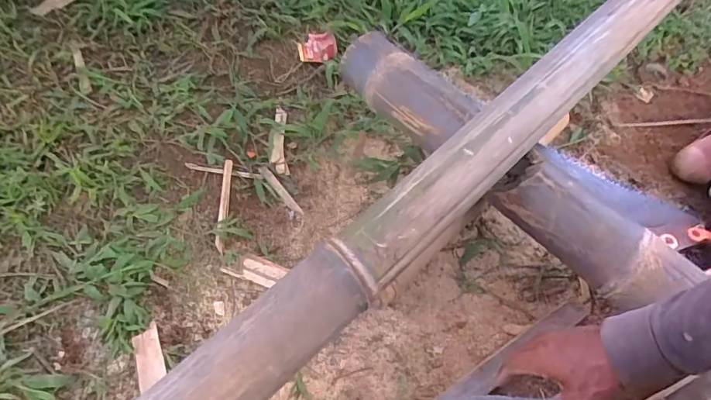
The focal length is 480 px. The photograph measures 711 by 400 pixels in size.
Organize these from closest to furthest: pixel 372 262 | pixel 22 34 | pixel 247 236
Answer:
pixel 372 262 → pixel 247 236 → pixel 22 34

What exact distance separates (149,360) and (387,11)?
81.8 cm

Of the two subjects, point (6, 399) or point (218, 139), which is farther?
point (218, 139)

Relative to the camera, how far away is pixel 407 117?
2.321 ft

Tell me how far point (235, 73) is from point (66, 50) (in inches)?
12.79

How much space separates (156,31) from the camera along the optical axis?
97.6 centimetres

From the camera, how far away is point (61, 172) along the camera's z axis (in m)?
0.756

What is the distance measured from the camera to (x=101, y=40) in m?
0.958

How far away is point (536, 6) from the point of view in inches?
41.66

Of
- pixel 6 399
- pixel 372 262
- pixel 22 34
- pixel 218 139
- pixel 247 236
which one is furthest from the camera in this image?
pixel 22 34

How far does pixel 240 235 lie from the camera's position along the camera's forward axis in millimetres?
722

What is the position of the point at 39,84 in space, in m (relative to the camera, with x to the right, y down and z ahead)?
(-0.571, -0.208, 0.874)

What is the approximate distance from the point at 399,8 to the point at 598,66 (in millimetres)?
504

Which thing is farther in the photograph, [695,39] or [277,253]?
[695,39]

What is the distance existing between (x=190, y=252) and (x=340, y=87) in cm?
42.5

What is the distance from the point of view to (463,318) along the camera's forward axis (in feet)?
2.187

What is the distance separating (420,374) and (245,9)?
2.590ft

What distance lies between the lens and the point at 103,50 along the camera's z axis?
946 mm

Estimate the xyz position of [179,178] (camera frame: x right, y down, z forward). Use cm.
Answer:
(-28.4, -3.4, 77.9)

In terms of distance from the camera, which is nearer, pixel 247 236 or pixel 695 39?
pixel 247 236

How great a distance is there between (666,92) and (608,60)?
379 mm

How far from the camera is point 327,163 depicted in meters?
0.821

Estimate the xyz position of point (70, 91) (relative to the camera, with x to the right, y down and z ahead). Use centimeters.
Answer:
(-51.3, -19.4, 86.8)
